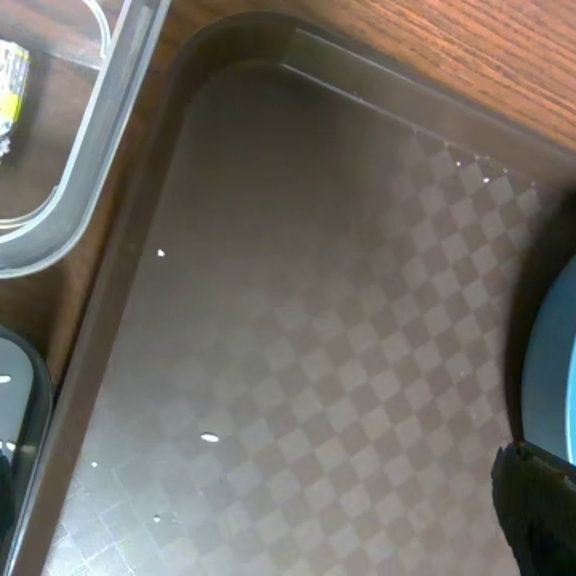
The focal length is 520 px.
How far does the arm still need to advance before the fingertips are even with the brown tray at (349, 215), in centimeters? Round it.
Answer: Measured along the approach axis, the fingertips are short of the brown tray at (349, 215) by 15 cm.
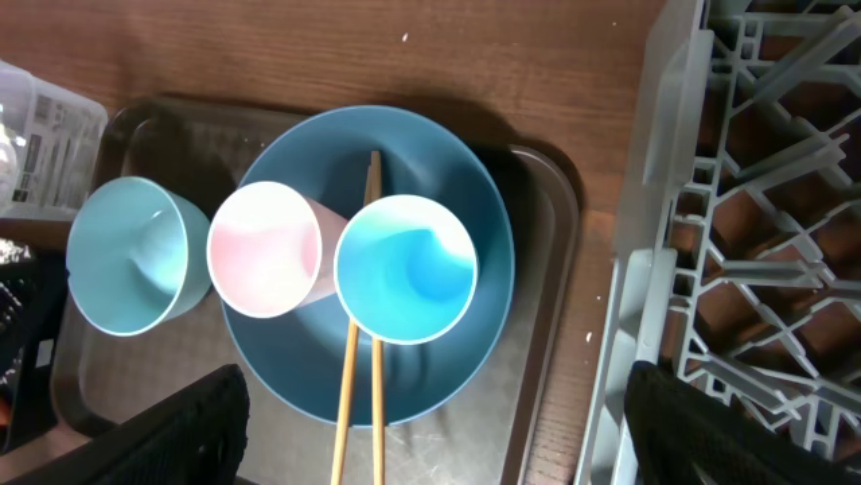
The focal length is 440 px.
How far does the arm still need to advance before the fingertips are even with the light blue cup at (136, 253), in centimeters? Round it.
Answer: Measured along the approach axis, the fingertips are short of the light blue cup at (136, 253) by 27 cm.
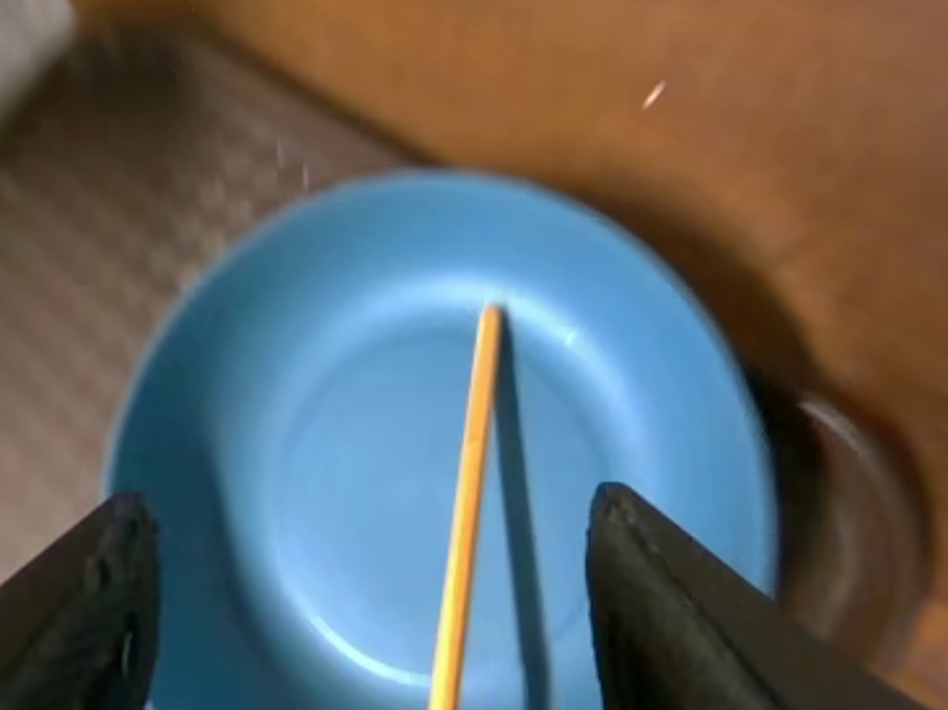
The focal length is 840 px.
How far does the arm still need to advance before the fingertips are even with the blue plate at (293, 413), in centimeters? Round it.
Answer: Measured along the approach axis, the fingertips are short of the blue plate at (293, 413) by 19 cm.
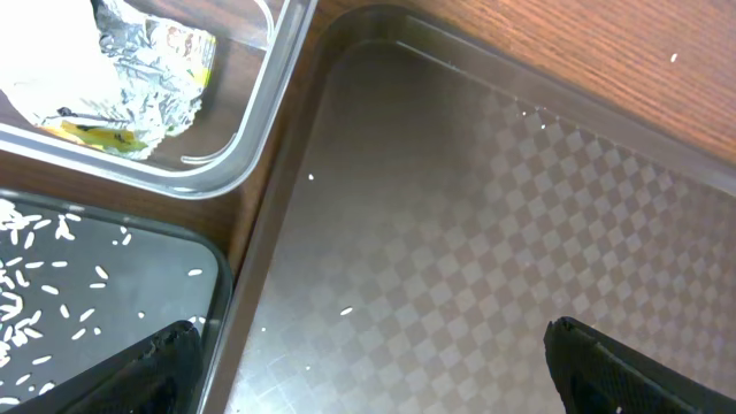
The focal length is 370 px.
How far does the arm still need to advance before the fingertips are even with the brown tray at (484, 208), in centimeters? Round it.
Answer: Measured along the approach axis, the fingertips are short of the brown tray at (484, 208) by 14 cm.
